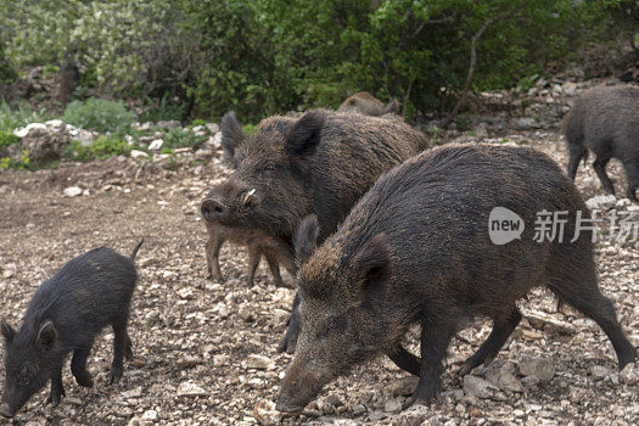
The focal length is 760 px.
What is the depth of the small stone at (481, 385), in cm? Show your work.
Endpoints: (461, 381), (496, 393)
Actual span ~ 18.7 cm
Apparent span = sqrt((496 - 461)**2 + (393 - 381)**2) = 37 px
Distance from the camera = focal length * actual span / apparent span = 760 * 18.7 / 37 = 384.1 cm
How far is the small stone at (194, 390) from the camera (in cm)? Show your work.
Endpoints: (176, 391), (207, 392)
Actual span ~ 17.7 cm
Apparent span = sqrt((207 - 176)**2 + (392 - 391)**2) = 31 px
Distance from the camera = focal length * actual span / apparent span = 760 * 17.7 / 31 = 433.9 cm
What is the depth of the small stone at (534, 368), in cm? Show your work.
Endpoints: (518, 368), (555, 368)
Actual span ~ 19.4 cm
Apparent span = 555 - 518 = 37 px
Distance from the camera = focal length * actual span / apparent span = 760 * 19.4 / 37 = 398.5 cm
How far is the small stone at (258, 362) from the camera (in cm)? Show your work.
Endpoints: (241, 361), (274, 363)
Actual span ~ 19.8 cm
Apparent span = sqrt((274 - 241)**2 + (363 - 361)**2) = 33 px
Distance from the camera = focal length * actual span / apparent span = 760 * 19.8 / 33 = 456.0 cm
